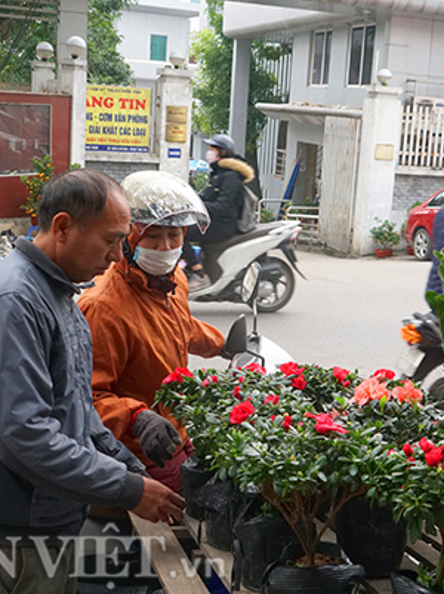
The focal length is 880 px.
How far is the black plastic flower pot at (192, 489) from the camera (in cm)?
251.4
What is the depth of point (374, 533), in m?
2.258
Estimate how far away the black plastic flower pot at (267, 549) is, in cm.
219.7
